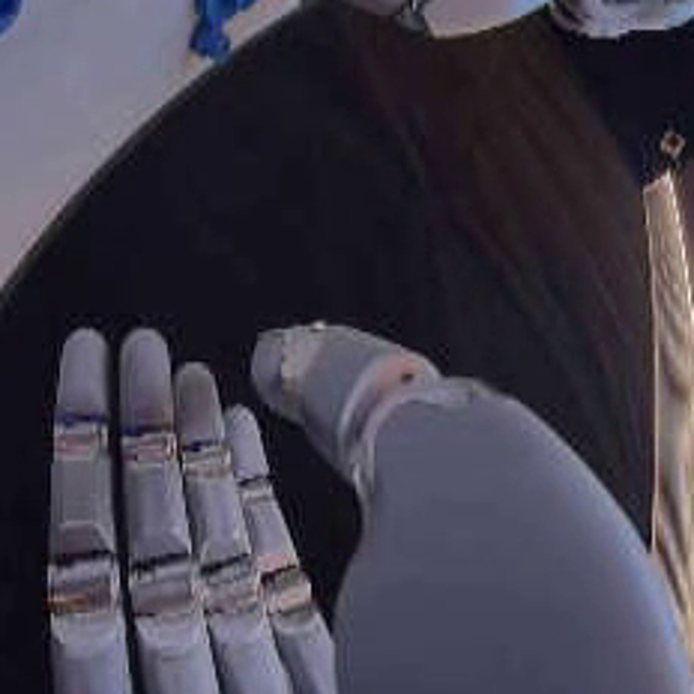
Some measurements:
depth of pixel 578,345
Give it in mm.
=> Close to 1183 mm.
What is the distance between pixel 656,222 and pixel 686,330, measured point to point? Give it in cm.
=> I'd say 71.5 cm.
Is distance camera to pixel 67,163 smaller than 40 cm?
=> yes
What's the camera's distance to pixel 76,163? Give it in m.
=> Somewhere near 0.198 m.
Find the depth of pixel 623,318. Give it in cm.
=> It's roughly 153.7 cm from the lens.
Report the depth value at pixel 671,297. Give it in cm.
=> It's 187.8 cm away.
